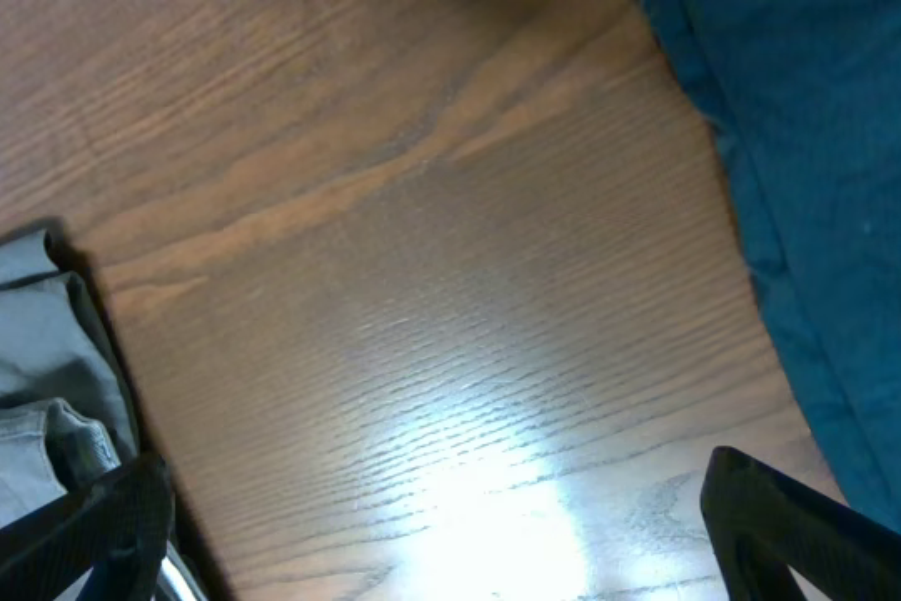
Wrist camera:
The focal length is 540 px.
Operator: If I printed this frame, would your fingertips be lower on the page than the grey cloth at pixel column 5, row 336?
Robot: Yes.
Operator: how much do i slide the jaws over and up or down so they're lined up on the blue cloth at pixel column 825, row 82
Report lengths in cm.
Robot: Adjust 15.5 centimetres right and 6.1 centimetres up.
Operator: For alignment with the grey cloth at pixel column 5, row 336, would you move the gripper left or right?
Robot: That's left.
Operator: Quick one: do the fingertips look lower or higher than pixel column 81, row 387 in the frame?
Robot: In the frame, the fingertips appear lower than pixel column 81, row 387.
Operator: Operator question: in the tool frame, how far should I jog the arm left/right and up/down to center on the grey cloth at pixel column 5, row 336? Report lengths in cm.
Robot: Shift 24.7 centimetres left and 7.7 centimetres down.
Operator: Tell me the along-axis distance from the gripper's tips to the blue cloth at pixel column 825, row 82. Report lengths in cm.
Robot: Roughly 15.9 centimetres ahead of the tips.
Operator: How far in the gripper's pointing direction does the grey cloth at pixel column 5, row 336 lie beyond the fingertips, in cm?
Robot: 19.8 centimetres forward.
